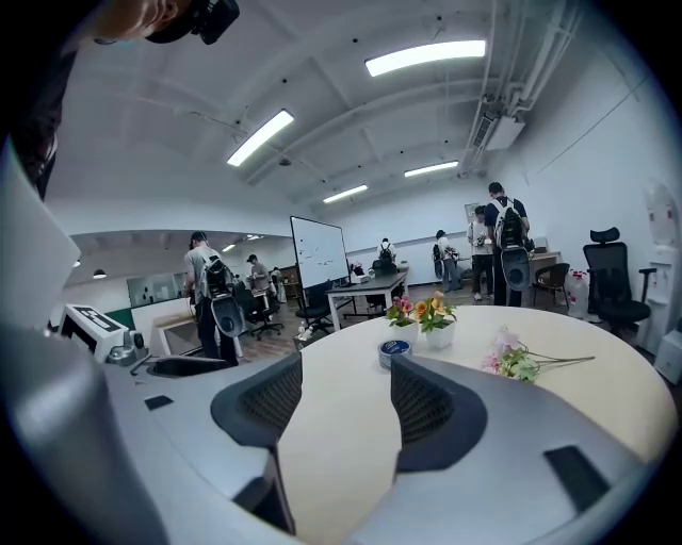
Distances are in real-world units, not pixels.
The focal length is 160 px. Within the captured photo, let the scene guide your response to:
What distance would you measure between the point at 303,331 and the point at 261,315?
134.6 cm

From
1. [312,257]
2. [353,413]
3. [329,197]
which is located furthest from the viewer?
[329,197]

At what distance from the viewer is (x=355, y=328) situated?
72.5 cm

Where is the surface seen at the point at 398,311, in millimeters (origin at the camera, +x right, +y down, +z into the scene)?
(171, 113, 488)

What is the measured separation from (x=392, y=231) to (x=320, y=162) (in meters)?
2.97

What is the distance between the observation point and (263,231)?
12.529 ft

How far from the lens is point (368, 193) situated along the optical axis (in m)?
4.89

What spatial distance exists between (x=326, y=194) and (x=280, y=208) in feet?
4.70

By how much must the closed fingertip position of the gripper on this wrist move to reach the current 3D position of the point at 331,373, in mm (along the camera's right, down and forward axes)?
(-27, 225, 311)

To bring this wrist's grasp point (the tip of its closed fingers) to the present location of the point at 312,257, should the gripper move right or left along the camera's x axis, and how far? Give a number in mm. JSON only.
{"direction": "left", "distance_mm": 413}

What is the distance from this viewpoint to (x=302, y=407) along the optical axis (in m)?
0.29

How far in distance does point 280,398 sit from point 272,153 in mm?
3919

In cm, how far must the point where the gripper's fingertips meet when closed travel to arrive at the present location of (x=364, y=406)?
28.2

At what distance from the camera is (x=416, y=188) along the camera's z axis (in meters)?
4.49

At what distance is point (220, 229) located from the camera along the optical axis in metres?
2.87

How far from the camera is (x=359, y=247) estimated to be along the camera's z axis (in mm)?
5475

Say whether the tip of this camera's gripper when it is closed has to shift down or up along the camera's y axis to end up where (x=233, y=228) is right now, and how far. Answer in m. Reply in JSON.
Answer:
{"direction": "up", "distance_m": 1.116}

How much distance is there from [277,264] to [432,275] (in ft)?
17.38

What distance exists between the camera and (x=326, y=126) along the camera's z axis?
7.285ft

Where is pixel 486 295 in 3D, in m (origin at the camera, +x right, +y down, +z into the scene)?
(2.974, 0.415, 2.708)

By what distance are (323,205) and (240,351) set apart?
5163mm

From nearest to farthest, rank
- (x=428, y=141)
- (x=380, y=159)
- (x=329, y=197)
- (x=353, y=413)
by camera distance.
(x=353, y=413)
(x=428, y=141)
(x=380, y=159)
(x=329, y=197)

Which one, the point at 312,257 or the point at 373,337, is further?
the point at 312,257

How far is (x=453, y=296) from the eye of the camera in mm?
3244

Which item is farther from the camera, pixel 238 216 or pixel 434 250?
pixel 434 250

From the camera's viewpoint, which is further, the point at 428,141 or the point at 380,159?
the point at 380,159

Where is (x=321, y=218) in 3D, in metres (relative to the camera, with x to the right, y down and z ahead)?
(-0.862, -2.164, 5.897)
